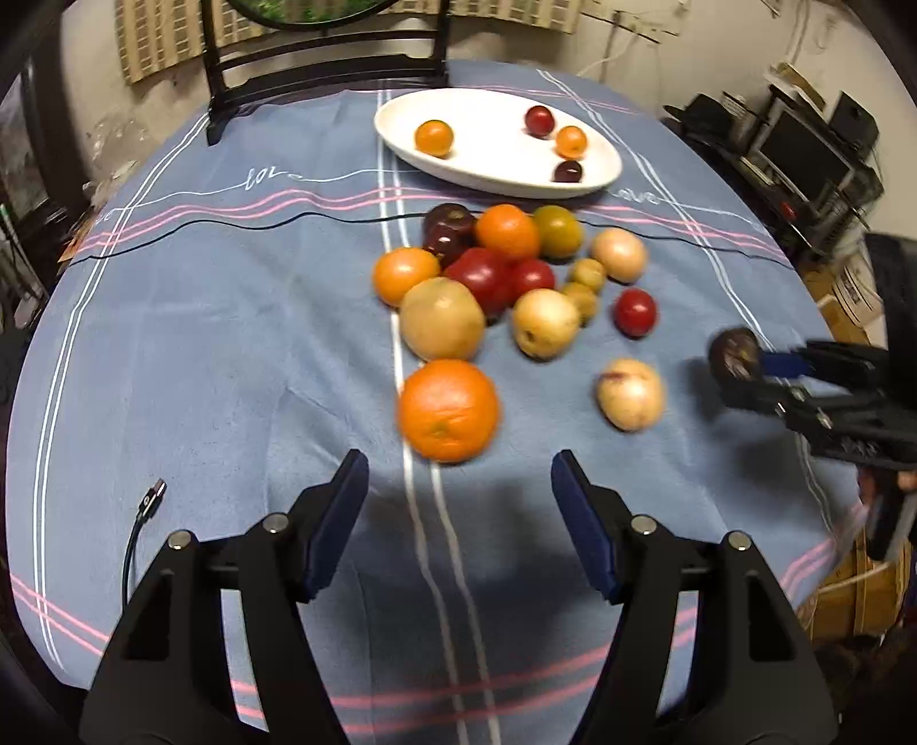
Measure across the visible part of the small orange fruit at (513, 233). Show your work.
True size ≈ 4.3 cm
Edge pixels: (479, 217), (540, 246)
Size in the image = √((540 − 479)² + (246 − 217)²) = 68 px
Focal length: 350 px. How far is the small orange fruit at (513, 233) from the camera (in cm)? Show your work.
Depth = focal length × true size ÷ size in the image = 350 × 4.3 ÷ 68 = 22.1 cm
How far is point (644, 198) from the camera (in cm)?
31.0
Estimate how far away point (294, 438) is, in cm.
15.9
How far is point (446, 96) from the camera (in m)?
0.342
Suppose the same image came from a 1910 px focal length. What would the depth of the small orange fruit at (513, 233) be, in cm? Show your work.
Depth = focal length × true size ÷ size in the image = 1910 × 4.3 ÷ 68 = 120.8 cm
